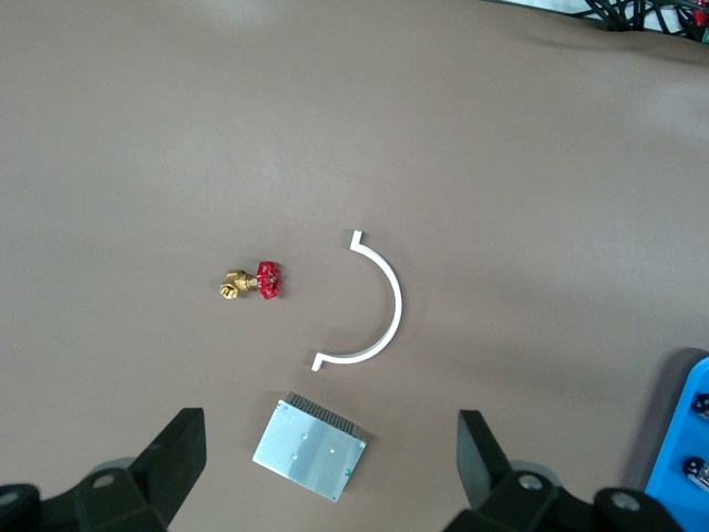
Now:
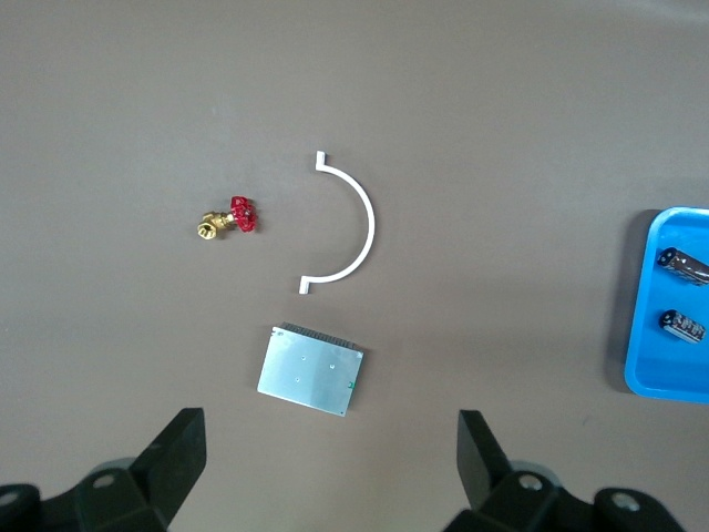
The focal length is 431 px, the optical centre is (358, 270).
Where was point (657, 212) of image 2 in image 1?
[703, 354]
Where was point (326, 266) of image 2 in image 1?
[343, 344]
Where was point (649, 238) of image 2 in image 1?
[688, 383]
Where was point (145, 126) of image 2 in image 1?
[185, 172]
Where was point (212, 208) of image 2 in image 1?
[237, 266]
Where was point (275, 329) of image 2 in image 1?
[281, 403]
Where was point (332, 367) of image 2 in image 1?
[332, 451]
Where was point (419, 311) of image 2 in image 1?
[431, 407]
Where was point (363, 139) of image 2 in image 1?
[404, 223]
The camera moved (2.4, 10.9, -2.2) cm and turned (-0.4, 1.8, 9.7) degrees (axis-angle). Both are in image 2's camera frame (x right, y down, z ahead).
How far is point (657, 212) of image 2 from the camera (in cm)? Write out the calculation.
In image 1: (703, 354)
Lens distortion: small
With the camera's turn undone = (703, 354) rotated by (0.4, -1.8, -9.7) degrees = (690, 292)
Shift in y = 292 - 212 = 80 px
Pixels from centre = 292 - 270 = 22 px
Depth = (focal length · move down - pixels from centre · move ahead) / shift = (431 · 10.9 - 22 · (-2.2)) / 80 = (4697.9 - (-48.4)) / 80 = 4746.3 / 80 = 59.3 cm
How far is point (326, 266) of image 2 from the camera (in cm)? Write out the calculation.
In image 1: (343, 344)
Lens distortion: small
With the camera's turn undone = (343, 344) rotated by (0.4, -1.8, -9.7) degrees = (342, 344)
Shift in y = 344 - 266 = 78 px
Pixels from centre = 344 - 270 = 74 px
Depth = (focal length · move down - pixels from centre · move ahead) / shift = (431 · 10.9 - 74 · (-2.2)) / 78 = (4697.9 - (-162.8)) / 78 = 4860.7 / 78 = 62.3 cm
